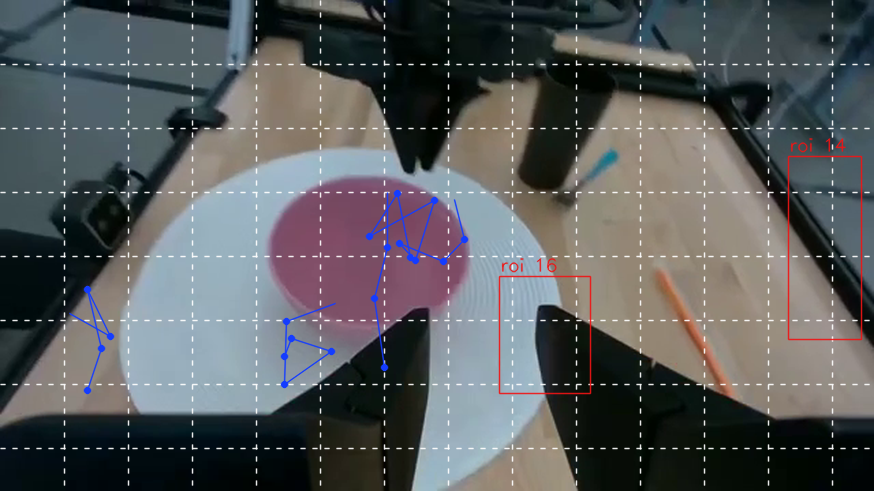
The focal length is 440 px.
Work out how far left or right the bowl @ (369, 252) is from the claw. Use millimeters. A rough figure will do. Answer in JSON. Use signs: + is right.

{"right_mm": -71}

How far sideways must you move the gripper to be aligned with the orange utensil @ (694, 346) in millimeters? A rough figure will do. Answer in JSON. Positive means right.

{"right_mm": 223}

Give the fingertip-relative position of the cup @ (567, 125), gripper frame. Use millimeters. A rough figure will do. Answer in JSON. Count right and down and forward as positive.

{"right_mm": 120, "down_mm": -14, "forward_mm": 364}

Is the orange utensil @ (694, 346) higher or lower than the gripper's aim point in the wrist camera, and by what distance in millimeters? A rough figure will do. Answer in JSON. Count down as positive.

{"down_mm": 169}

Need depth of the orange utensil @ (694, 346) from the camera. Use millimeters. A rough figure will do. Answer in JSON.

{"value_mm": 399}

